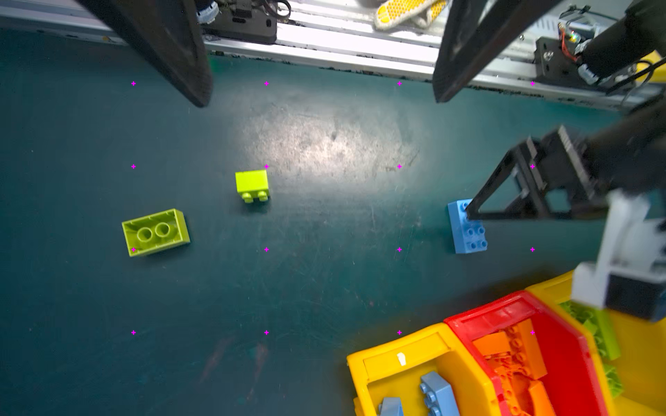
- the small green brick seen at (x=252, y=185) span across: 0.032 metres
